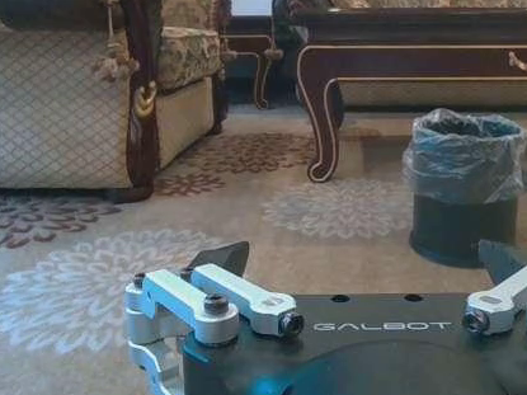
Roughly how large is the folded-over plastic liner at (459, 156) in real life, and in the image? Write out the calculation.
True size ≈ 21.9 cm
Endpoints: (406, 151), (519, 163)
Size in the image = √((519 - 406)² + (163 - 151)²) = 114 px
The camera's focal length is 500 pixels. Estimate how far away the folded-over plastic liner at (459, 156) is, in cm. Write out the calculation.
Distance from the camera = focal length · true size / size in the image = 500 · 21.9 / 114 = 96.1 cm
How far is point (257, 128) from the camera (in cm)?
228.0
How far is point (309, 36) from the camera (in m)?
1.42
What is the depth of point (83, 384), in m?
0.67
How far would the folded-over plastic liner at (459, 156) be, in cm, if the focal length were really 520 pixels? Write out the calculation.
Distance from the camera = focal length · true size / size in the image = 520 · 21.9 / 114 = 99.9 cm
